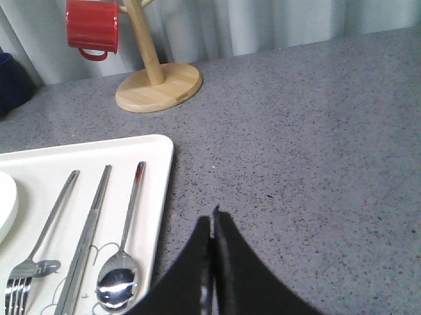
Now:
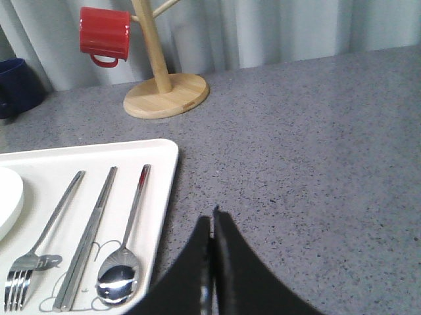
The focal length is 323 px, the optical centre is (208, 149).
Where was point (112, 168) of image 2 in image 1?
[106, 166]
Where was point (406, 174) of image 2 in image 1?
[403, 164]
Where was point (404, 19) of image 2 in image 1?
[400, 0]
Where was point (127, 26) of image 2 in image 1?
[115, 18]
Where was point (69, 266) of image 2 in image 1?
[68, 272]
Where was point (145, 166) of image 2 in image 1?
[139, 163]
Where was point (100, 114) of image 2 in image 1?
[92, 109]
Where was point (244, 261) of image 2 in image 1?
on the gripper
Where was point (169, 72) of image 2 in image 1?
[160, 62]
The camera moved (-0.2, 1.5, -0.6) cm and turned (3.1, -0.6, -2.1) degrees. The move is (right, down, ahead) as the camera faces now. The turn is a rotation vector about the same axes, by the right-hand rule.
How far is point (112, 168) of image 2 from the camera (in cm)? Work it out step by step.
Same point in image 1: (106, 166)
Lens distortion: small
Without the rotation = (106, 166) rotated by (-3.1, 0.6, 2.1) degrees = (108, 180)
Shift in y = 180 − 168 = 12 px
Pixels from centre = 180 − 149 = 31 px
Depth = (focal length × move down − pixels from centre × move ahead) / shift = (323 × 1.5 − 31 × (-0.6)) / 12 = (484.5 − (-18.6)) / 12 = 503.1 / 12 = 41.9 cm
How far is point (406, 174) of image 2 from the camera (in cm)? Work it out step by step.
Same point in image 1: (403, 164)
Lens distortion: small
Without the rotation = (403, 164) rotated by (-3.1, 0.6, 2.1) degrees = (408, 189)
Shift in y = 189 − 174 = 15 px
Pixels from centre = 189 − 149 = 40 px
Depth = (focal length × move down − pixels from centre × move ahead) / shift = (323 × 1.5 − 40 × (-0.6)) / 15 = (484.5 − (-24)) / 15 = 508.5 / 15 = 33.9 cm
